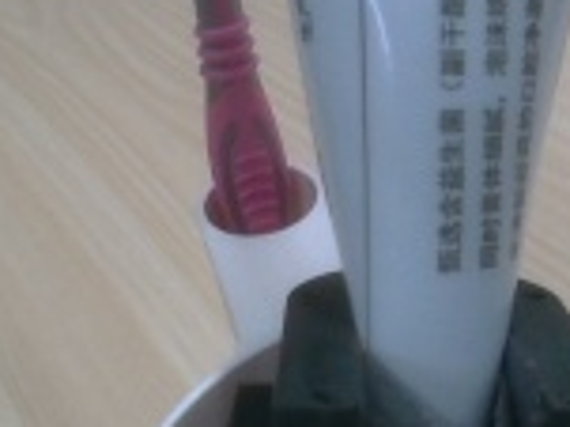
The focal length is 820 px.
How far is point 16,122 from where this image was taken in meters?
0.36

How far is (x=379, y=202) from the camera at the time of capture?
73 millimetres

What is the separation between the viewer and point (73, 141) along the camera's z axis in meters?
0.34

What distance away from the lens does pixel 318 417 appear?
72mm

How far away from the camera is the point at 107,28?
0.41 meters

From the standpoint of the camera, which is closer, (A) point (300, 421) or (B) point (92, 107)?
(A) point (300, 421)

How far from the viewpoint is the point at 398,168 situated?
0.07m

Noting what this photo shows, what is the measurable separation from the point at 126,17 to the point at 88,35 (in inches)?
0.86

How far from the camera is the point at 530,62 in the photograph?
0.221ft

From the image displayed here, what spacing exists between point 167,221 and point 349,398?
0.749 ft

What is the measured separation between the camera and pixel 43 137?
13.74 inches

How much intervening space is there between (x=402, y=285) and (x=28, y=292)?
0.23 meters

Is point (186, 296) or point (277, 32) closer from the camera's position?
point (186, 296)

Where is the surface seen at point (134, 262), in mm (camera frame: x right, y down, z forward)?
(-50, 17, 281)

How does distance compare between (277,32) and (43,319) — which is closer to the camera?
(43,319)

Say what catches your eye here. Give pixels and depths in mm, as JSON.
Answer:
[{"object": "white holder", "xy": [258, 273], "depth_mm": 109}, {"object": "pink toothbrush", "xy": [224, 77], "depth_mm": 125}, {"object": "toothpaste tube", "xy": [428, 171], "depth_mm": 70}]

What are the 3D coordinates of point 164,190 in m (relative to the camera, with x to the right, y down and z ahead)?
(-0.044, -0.008, 0.309)

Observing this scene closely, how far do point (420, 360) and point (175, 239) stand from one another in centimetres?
21.5
